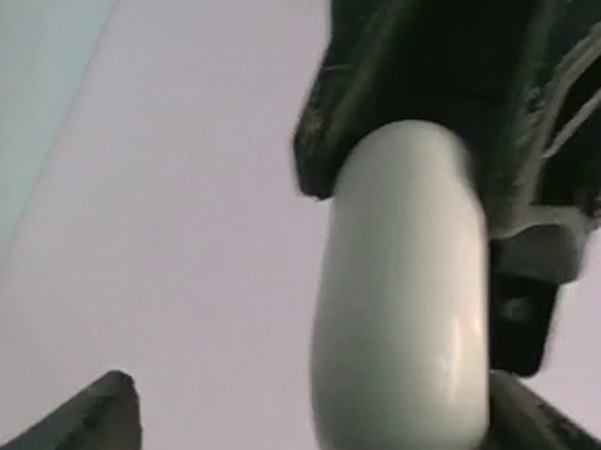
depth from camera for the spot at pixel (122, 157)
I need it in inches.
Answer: 32.9 inches
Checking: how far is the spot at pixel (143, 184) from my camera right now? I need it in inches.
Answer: 32.6 inches
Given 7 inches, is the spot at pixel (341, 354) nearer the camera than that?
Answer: yes
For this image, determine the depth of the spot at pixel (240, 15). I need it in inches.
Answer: 37.5 inches
